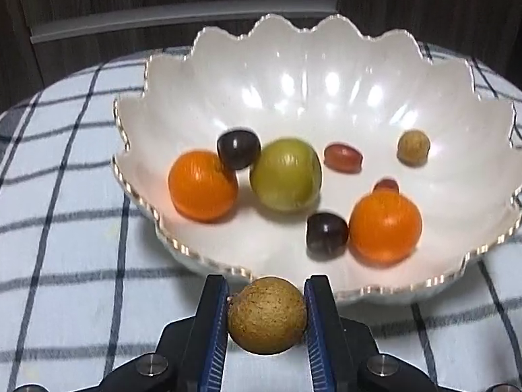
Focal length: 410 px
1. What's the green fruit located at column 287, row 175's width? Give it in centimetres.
4.6 cm.
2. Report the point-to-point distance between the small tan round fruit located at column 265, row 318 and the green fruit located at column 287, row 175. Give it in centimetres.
15.3 cm.
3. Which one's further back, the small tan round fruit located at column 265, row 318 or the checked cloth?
The checked cloth.
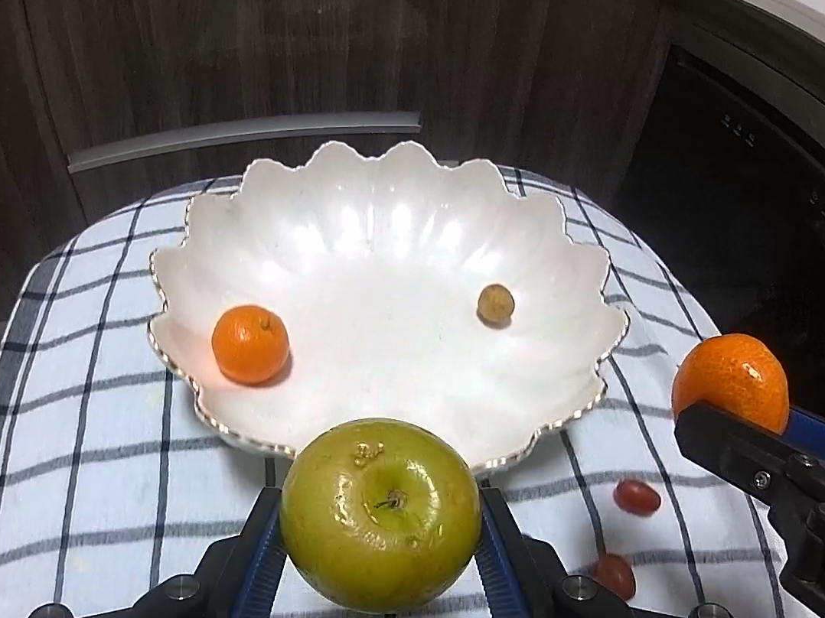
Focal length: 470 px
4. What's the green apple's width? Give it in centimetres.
4.4 cm.
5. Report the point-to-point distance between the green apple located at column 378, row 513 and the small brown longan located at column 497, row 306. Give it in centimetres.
23.6 cm.
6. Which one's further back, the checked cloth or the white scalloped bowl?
The white scalloped bowl.
